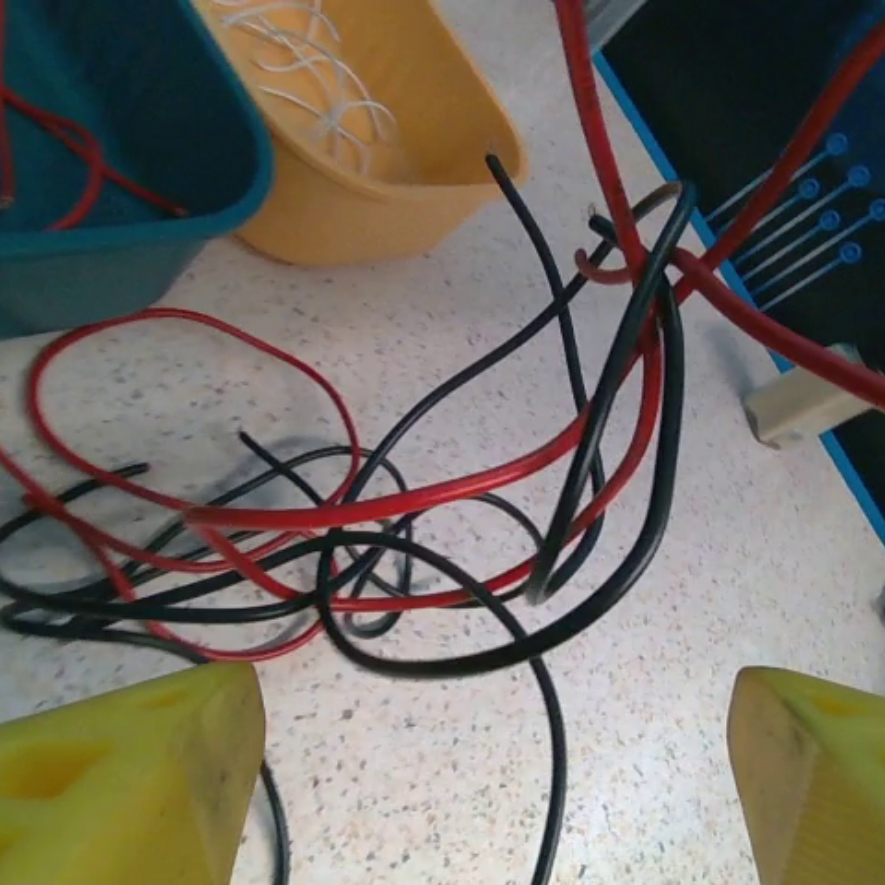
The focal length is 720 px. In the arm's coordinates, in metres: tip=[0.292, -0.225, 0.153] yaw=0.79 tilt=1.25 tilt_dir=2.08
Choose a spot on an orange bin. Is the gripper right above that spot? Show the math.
Orange bin: pixel (375, 185)
Where the gripper would land: (133, 842)
Gap right in the picture ~ -0.001 m
Gap up in the picture ~ 0.204 m
Picture right, in the arm's axes = (cos(yaw), sin(yaw)) = (cos(0.79), sin(0.79)) = (0.704, 0.710)
Picture up, in the arm's axes = (-sin(yaw), cos(yaw)) = (-0.710, 0.704)
Move = gap right * picture right + gap up * picture up = -0.001 * (0.704, 0.710) + 0.204 * (-0.710, 0.704) = (-0.146, 0.143) m
New position = tip + move = (0.292, -0.225) + (-0.146, 0.143) = (0.146, -0.082) m
Length of the move = sqrt((-0.146)**2 + 0.143**2) = 0.204 m
Lined up (within 0.02 m)? 0.204 >= 0.02, so no
